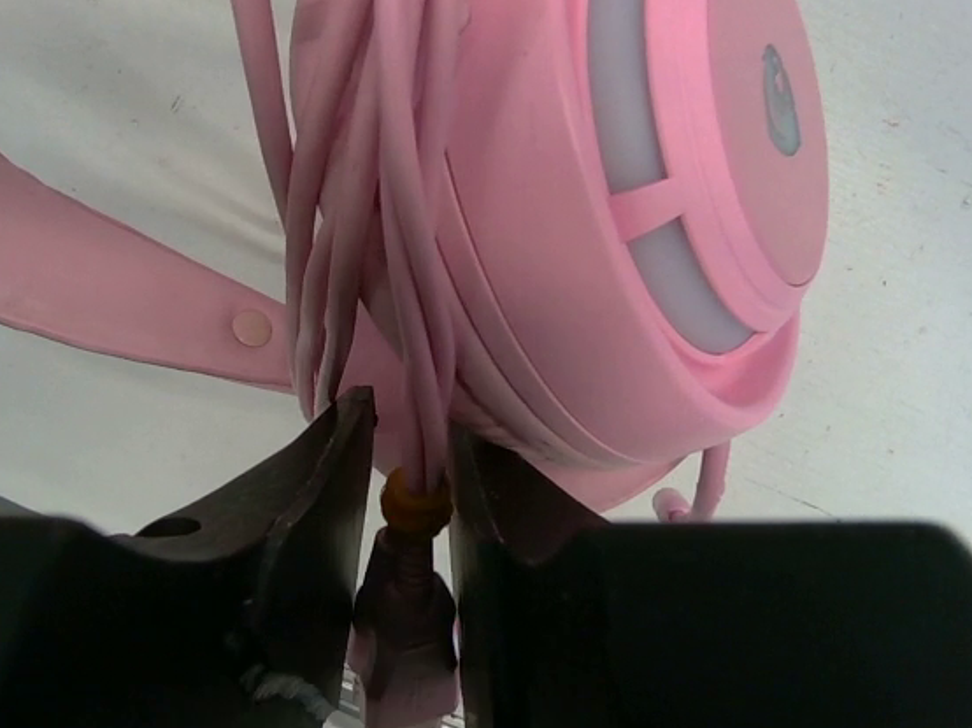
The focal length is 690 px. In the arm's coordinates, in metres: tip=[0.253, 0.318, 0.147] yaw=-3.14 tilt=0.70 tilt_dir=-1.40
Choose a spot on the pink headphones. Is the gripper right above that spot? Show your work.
Pink headphones: pixel (560, 153)
Where the gripper would land: (466, 309)
Gap right in the picture ≈ 0.029 m
Gap up in the picture ≈ 0.051 m
Picture right, in the arm's axes = (cos(yaw), sin(yaw)) = (cos(-3.14), sin(-3.14)) = (-1.000, -0.002)
Picture up, in the arm's axes = (-sin(yaw), cos(yaw)) = (0.002, -1.000)
Move = gap right · picture right + gap up · picture up = 0.029 · (-1.000, -0.002) + 0.051 · (0.002, -1.000) = (-0.029, -0.051) m
Goal = tip + move = (0.253, 0.318) + (-0.029, -0.051) = (0.224, 0.267) m
Length of the move = √((-0.029)² + (-0.051)²) = 0.059 m
Lined up (within 0.02 m)? 0.059 ≥ 0.02, so no
